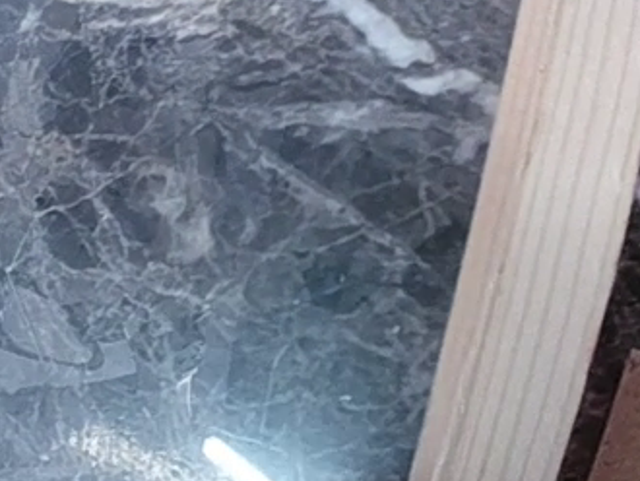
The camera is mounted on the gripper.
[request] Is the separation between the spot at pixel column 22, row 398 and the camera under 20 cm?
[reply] yep
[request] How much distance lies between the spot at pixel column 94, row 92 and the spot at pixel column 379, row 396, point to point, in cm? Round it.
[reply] 8
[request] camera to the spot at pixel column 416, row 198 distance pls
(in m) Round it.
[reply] 0.10
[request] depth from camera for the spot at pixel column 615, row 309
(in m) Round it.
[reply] 0.09
